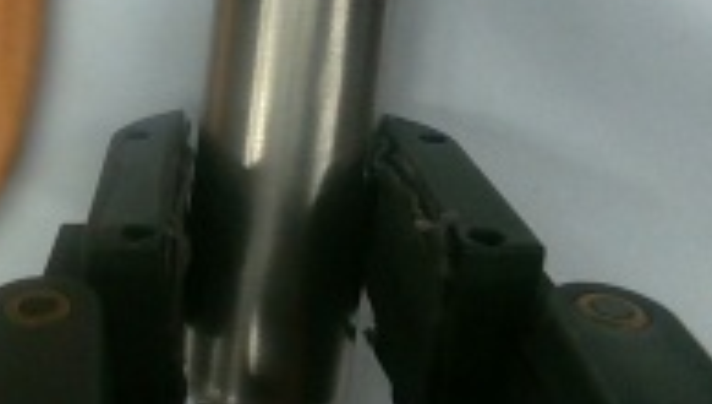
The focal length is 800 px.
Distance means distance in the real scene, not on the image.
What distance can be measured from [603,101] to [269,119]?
0.06 metres

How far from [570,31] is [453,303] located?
2.42 inches

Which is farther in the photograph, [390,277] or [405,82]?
[405,82]

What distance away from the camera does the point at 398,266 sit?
0.09 metres

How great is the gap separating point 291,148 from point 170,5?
38mm

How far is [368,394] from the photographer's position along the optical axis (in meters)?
0.12

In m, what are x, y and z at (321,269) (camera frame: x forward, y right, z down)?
(0.089, -0.004, 0.007)

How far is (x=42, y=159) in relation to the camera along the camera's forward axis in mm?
109

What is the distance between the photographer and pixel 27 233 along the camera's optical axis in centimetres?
11.0

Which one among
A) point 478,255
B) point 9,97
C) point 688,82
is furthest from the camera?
point 688,82

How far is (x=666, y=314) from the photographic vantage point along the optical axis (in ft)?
0.25

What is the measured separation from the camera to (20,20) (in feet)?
0.33

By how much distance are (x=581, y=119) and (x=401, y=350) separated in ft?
0.18

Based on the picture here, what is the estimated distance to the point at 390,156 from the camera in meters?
0.09

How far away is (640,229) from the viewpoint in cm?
12.8

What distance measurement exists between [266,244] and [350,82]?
0.02m

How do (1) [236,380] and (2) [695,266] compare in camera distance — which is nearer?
(1) [236,380]

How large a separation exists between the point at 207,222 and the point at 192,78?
31mm

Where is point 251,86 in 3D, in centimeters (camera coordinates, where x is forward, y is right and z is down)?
(8.5, -1.1, -1.2)

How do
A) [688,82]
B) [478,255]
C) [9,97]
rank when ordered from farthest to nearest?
1. [688,82]
2. [9,97]
3. [478,255]

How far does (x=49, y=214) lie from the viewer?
111mm

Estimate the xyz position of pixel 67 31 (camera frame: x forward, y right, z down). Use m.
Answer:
(0.107, -0.041, -0.024)
